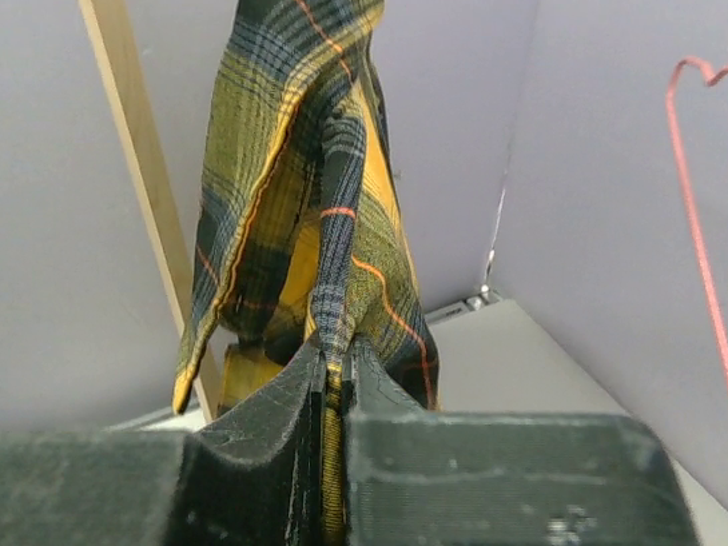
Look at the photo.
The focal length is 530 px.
Please identify which of the spot at (91, 163) and the spot at (437, 289) is nearest the camera. the spot at (91, 163)
What's the depth of the spot at (27, 84) in this frame? 40.6 cm
Give me the range from the camera to the spot at (489, 96). 62.7 cm
If I drew a straight line from the spot at (27, 84) to the spot at (489, 96), how long would it be? 47.2 cm
Of the two, the spot at (384, 398) and the spot at (688, 350), which one is farther back? the spot at (688, 350)
